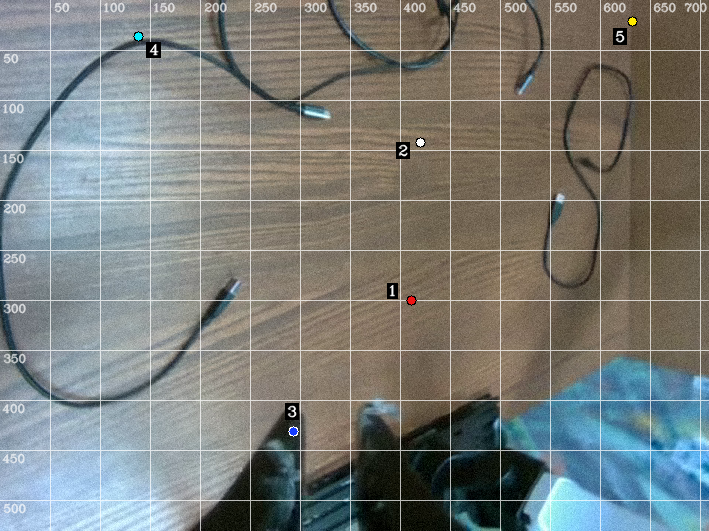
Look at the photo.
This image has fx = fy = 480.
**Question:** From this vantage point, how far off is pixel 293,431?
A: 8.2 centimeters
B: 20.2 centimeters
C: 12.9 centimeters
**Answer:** A

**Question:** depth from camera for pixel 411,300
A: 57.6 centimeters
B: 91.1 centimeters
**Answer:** A

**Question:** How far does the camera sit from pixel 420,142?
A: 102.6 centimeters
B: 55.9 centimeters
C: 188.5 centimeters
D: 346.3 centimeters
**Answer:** B

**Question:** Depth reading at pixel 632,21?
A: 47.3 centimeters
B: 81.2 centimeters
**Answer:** B

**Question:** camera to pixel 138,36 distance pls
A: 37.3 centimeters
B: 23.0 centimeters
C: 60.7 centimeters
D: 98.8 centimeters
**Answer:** A

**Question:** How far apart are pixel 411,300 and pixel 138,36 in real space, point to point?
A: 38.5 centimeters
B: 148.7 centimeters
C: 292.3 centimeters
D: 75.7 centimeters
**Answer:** A

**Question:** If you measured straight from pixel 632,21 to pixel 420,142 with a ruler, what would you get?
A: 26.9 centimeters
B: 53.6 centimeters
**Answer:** B

